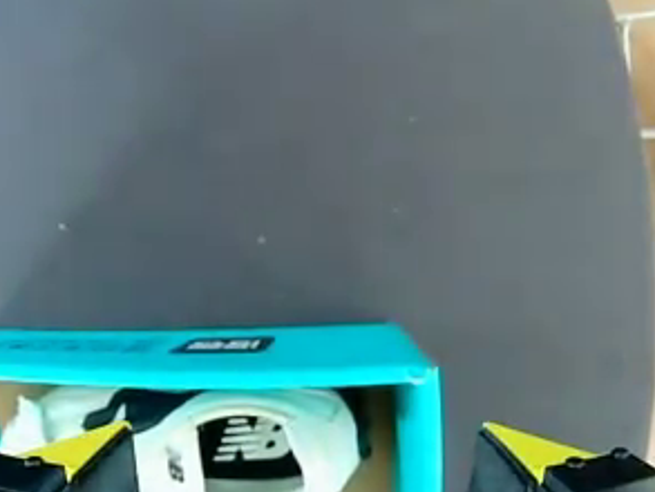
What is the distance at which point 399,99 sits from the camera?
0.344 m

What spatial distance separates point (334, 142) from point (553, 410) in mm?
273

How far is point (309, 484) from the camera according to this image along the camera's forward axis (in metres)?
0.222

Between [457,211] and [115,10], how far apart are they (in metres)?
0.339

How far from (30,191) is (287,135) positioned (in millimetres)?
230

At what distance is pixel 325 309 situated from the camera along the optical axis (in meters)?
0.340

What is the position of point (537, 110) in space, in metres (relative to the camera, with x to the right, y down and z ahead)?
(0.168, -0.108, 0.341)

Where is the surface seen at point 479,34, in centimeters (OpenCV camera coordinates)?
(12.5, -17.2, 34.4)

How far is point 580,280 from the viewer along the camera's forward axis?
336 mm

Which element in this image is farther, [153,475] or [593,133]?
[593,133]

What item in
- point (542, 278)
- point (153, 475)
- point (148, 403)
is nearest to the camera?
point (153, 475)

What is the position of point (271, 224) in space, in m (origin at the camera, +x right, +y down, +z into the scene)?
(-0.041, -0.015, 0.343)

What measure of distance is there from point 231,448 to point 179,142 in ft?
0.749

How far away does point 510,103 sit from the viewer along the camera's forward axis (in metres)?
0.342

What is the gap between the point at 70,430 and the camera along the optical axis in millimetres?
271

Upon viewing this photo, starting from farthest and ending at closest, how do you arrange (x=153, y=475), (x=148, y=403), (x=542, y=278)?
(x=542, y=278) → (x=148, y=403) → (x=153, y=475)

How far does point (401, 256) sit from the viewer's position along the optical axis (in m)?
0.340

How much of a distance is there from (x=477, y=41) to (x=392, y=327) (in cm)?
23.6

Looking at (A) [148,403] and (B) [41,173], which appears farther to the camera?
(B) [41,173]

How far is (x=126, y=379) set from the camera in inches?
7.98

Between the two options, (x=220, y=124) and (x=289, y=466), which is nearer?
(x=289, y=466)

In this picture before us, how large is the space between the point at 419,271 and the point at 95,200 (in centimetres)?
26.0

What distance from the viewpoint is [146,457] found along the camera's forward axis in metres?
0.242
